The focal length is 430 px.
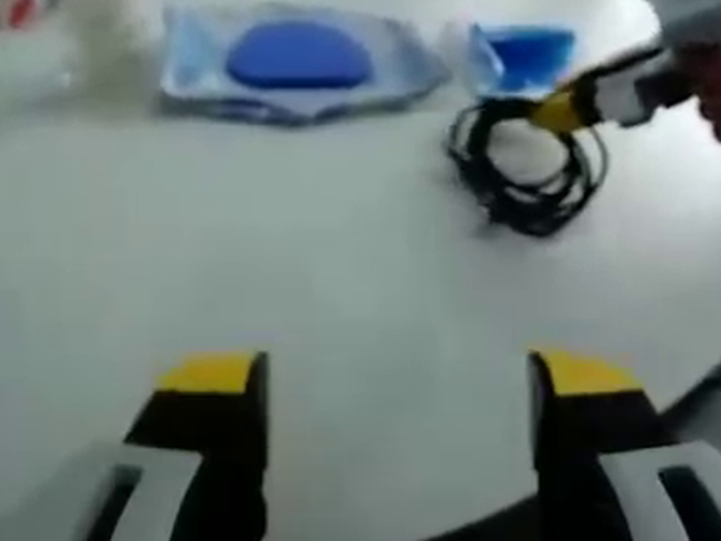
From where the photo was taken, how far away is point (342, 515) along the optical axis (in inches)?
6.48

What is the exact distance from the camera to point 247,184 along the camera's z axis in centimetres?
23.4

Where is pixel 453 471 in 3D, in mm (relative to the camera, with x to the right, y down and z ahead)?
(41, 96, 183)

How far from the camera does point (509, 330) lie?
225 millimetres

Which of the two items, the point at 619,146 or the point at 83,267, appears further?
the point at 619,146

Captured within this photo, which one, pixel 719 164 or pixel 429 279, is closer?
pixel 429 279

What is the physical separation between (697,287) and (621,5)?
27.18 inches

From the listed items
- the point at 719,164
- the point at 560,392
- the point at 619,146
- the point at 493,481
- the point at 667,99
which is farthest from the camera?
the point at 719,164

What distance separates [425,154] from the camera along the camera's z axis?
0.907 ft

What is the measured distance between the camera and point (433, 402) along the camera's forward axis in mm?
198

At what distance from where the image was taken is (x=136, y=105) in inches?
9.54

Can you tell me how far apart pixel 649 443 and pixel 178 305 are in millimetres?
192

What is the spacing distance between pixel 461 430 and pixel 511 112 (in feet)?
0.717

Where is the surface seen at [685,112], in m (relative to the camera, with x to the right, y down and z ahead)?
(0.443, -0.193, 0.430)

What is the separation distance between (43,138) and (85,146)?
3.7cm

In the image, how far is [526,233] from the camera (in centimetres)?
26.0

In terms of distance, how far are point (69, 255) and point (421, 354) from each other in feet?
0.616

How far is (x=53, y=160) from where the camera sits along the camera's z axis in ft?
0.685

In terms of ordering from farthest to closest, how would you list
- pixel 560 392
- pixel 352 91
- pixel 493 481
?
1. pixel 352 91
2. pixel 493 481
3. pixel 560 392

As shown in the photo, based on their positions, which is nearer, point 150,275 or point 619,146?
point 150,275

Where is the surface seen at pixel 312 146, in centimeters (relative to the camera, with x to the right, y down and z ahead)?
(-3.1, -7.7, 25.9)

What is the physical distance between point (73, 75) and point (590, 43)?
1.937 feet

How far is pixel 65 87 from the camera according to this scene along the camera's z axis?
0.235 meters
